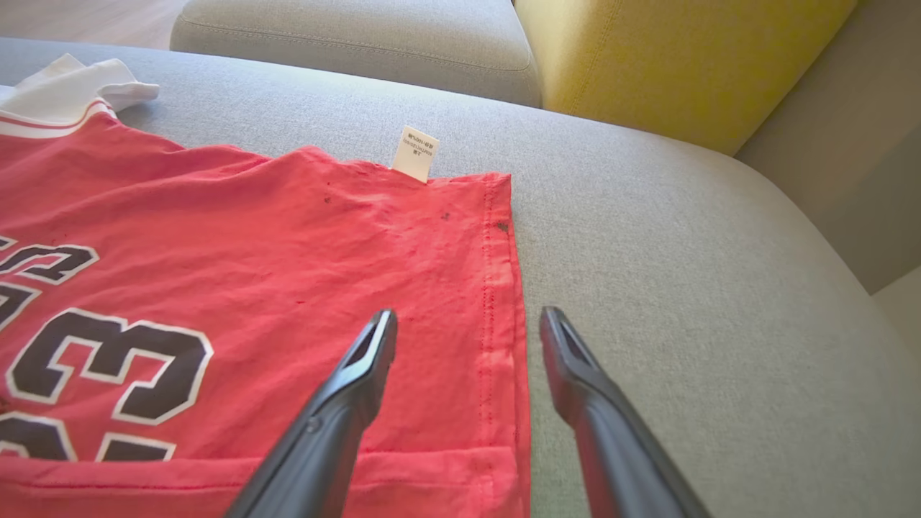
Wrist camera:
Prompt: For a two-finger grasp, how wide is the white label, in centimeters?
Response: About 2.4 cm.

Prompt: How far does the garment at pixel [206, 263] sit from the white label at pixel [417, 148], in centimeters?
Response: About 14.4 cm.

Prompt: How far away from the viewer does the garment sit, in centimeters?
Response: About 17.8 cm.

